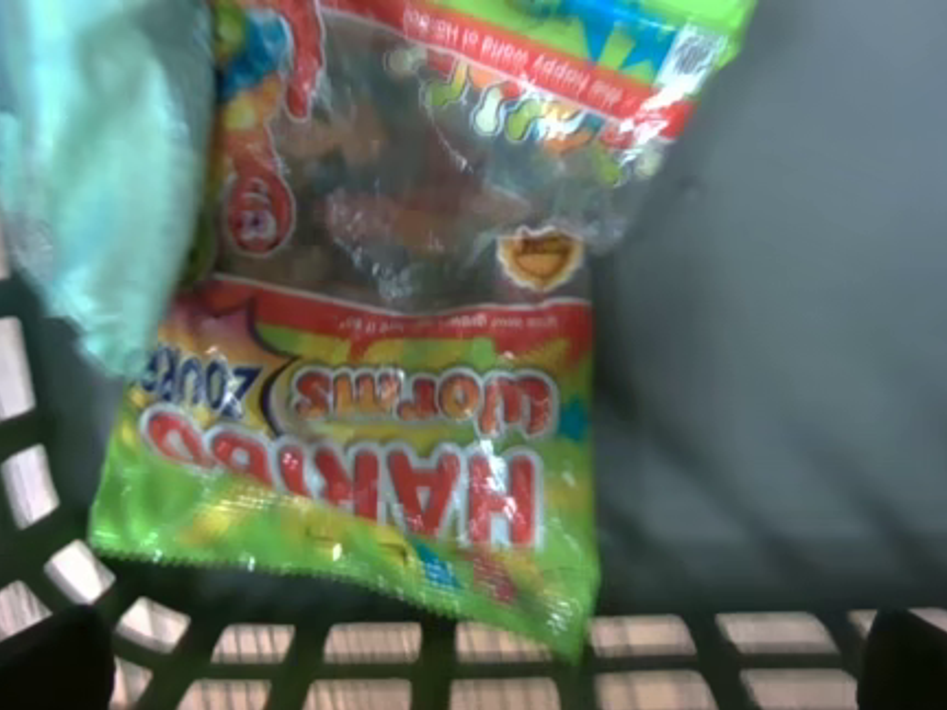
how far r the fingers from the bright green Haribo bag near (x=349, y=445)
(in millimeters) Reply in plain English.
The separation between the fingertips and the bright green Haribo bag near (x=349, y=445) measures 95 millimeters.
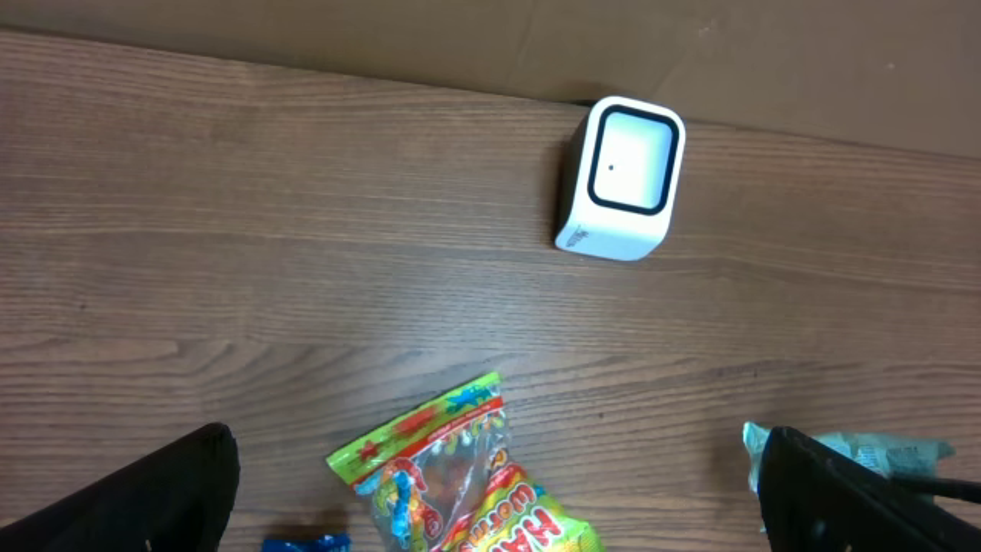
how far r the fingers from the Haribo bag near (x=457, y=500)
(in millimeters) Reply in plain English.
The separation between the fingertips and the Haribo bag near (x=457, y=500) measures 291 millimeters.
